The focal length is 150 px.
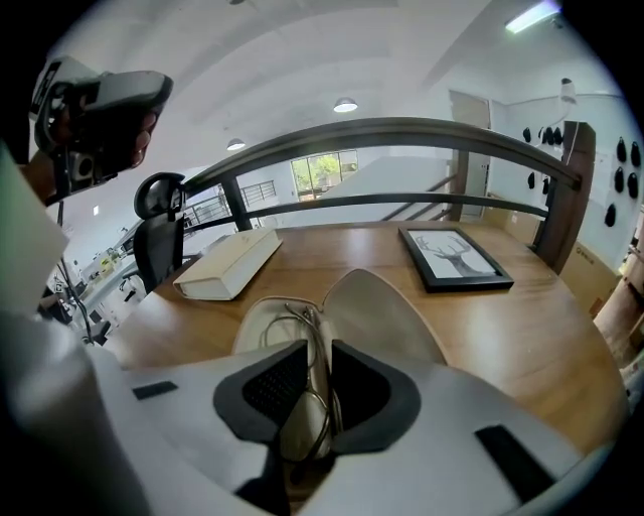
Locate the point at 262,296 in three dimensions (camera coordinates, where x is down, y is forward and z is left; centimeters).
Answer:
(5.3, 22.1, 9.3)

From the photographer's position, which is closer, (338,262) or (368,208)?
(338,262)

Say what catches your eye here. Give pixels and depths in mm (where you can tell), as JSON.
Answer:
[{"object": "flat beige box", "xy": [229, 264], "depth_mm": 227}, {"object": "dark railing", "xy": [401, 131], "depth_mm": 306}, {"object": "office chair", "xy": [161, 217]}]

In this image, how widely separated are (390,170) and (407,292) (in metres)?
1.895

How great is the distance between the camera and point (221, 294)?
213 millimetres

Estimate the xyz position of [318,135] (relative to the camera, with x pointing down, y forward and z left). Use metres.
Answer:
(-0.366, 0.363, 0.013)

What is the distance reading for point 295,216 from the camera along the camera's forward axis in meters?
2.091

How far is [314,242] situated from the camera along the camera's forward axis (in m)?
0.354

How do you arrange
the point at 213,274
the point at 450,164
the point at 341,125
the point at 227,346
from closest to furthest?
the point at 227,346
the point at 213,274
the point at 341,125
the point at 450,164

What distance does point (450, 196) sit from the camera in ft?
1.228

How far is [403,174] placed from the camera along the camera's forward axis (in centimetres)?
152.6

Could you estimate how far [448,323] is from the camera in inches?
5.19

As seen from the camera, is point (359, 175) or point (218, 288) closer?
point (218, 288)

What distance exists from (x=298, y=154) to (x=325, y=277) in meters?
0.408

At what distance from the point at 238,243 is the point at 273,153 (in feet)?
1.069

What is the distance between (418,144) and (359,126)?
172mm

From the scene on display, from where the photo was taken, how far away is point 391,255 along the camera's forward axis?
0.256 m

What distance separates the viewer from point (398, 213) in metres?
1.732
